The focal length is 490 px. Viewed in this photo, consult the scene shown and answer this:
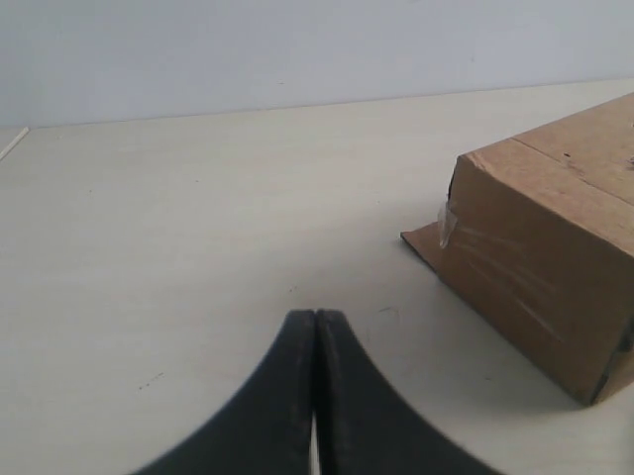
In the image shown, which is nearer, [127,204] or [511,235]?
[511,235]

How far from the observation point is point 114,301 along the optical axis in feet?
1.250

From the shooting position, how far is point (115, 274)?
40.6cm

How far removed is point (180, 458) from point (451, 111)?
619mm

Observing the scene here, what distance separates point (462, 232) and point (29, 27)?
1.840 ft

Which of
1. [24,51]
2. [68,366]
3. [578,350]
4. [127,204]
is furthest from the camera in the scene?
[24,51]

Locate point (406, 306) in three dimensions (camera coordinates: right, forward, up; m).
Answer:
(0.067, 0.355, -0.066)

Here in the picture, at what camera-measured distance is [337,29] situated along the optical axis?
24.08 inches

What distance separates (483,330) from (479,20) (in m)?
0.440

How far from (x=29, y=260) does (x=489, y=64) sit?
0.584 metres

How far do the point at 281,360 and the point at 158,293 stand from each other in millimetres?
319

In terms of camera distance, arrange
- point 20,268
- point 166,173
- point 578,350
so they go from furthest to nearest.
1. point 166,173
2. point 20,268
3. point 578,350

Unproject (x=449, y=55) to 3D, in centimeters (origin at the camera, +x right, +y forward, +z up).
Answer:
(17.6, 64.4, 21.0)

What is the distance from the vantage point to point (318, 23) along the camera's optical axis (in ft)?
1.987

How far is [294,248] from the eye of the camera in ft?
1.372

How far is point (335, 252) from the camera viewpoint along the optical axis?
40.9cm

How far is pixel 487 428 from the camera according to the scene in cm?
27.5

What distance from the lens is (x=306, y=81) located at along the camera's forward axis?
0.653 meters

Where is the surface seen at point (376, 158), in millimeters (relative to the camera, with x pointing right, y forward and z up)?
(68, 538, 63)

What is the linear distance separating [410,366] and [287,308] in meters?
0.099

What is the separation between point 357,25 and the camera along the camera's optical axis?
0.611 m

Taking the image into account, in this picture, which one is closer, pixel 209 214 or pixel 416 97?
pixel 209 214

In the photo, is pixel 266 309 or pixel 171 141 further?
pixel 171 141
